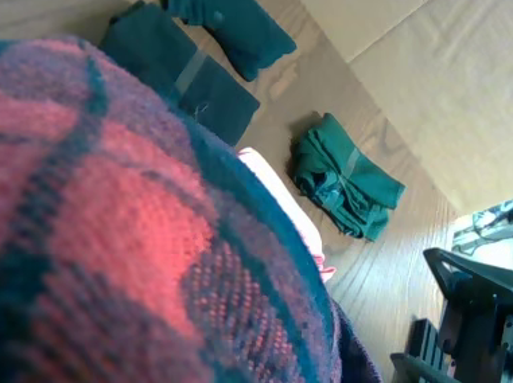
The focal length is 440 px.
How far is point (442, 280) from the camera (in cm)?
39.9
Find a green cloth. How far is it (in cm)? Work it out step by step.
Pixel: (348, 186)
Opposite edges: (302, 138), (386, 222)
Span in pixels = √((386 − 302)² + (222 − 138)²) = 119 px
Real span ≈ 17.9 cm
Distance = focal length × real span / span in pixels = 440 × 17.9 / 119 = 66.2 cm
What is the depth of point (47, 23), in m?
0.414
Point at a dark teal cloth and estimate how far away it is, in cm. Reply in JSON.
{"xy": [249, 35], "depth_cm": 55.9}
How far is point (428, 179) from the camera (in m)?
0.892
